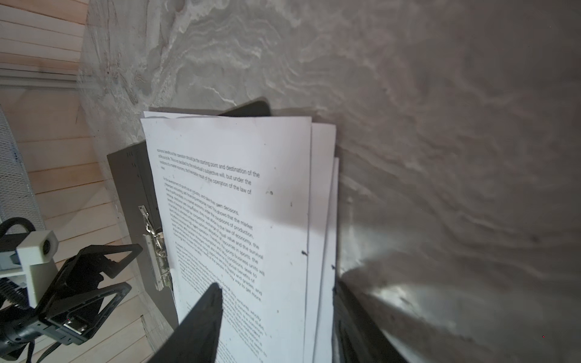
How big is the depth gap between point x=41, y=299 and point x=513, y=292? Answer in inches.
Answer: 8.2 inches
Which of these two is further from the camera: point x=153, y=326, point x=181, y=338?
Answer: Point x=153, y=326
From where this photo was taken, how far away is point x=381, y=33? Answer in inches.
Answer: 2.5 inches
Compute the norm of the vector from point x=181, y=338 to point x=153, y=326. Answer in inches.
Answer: 25.3 inches
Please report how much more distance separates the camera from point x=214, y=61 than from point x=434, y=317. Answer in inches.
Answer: 2.0 inches
